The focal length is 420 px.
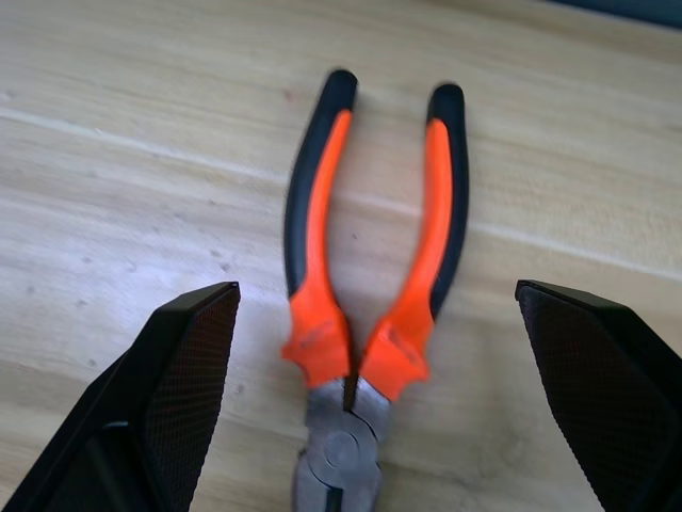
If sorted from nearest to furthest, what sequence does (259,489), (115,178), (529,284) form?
(529,284), (259,489), (115,178)

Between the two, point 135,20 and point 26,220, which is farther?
point 135,20

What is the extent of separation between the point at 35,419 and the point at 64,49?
14.0 cm

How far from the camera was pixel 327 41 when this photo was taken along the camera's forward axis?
0.171m

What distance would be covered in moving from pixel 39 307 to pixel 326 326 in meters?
0.100

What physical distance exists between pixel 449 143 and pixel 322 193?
4.8 cm

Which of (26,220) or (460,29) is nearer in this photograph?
(26,220)

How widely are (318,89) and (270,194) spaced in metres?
0.048

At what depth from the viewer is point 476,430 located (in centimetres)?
13.7

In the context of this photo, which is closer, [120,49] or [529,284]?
[529,284]

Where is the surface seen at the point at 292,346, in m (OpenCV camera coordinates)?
(-0.013, 0.026, 0.124)

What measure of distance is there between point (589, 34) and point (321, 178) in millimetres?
138

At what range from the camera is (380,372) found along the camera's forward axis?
0.394 feet

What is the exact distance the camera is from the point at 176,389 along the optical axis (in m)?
0.066

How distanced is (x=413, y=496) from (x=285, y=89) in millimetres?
152

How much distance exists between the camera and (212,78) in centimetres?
16.6

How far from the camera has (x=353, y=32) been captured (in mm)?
173

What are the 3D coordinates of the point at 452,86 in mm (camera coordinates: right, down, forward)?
(42, -61, 152)

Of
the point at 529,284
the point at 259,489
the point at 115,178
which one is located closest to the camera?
the point at 529,284

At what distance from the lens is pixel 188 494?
0.232 feet

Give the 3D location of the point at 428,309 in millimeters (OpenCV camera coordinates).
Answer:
(28, 16, 130)

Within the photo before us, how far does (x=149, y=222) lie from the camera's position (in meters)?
0.151

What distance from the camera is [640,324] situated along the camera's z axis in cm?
7.2
